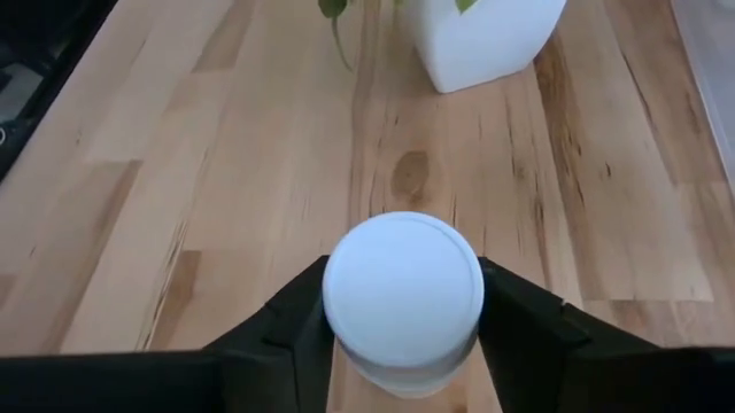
What's the camera depth reading for the white pill bottle @ column 401, row 286 in centimetres? A rough figure will do. Reply in plain English.
Answer:
8cm, roughly.
What's the camera depth reading for the surface at column 314, row 254 in centimetres? A rough figure will do. Reply in plain English.
Answer:
17cm, roughly.
What's the camera depth reading for the surface at column 477, row 232 in centimetres? A rough figure will do. Reply in plain English.
Answer:
16cm, roughly.
What's the camera depth reading for the surface at column 59, row 274 in centimetres? A rough figure will do. Reply in plain English.
Answer:
19cm, roughly.
What's the camera depth reading for the surface at column 41, row 165 in centimetres? A rough figure will do. Reply in plain English.
Answer:
24cm, roughly.
What's the camera depth reading for the surface at column 291, row 364 in centimetres? A rough figure will do. Reply in plain English.
Answer:
6cm, roughly.
How far would I have to move to get from the surface at column 59, row 274 to the white pill bottle @ column 401, row 286 in a straight line in centimetres? A rough figure will do. Reply in plain English.
Answer:
My estimate is 21cm.
